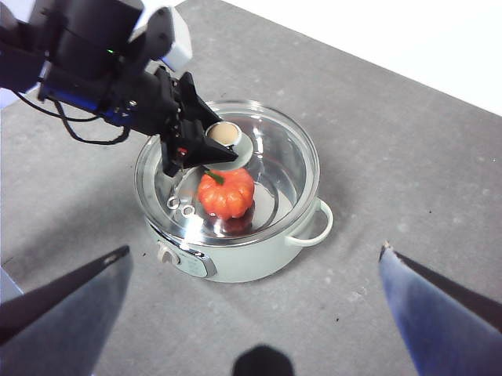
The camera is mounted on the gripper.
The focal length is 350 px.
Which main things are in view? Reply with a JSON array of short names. ["black robot gripper", "white pot", "orange pumpkin", "pale round object", "grey tabletop"]
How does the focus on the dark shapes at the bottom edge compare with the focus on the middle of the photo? The dark shapes at the bottom edge are blurry, while the middle of the photo is sharper.
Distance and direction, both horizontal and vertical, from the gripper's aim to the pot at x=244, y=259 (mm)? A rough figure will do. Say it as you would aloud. Fifteen millimetres to the left, one hundred sixty-seven millimetres down.
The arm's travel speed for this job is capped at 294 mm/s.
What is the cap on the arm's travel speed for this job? The arm's travel speed is capped at 294 mm/s.
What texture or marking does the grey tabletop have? Fine mottled speckles
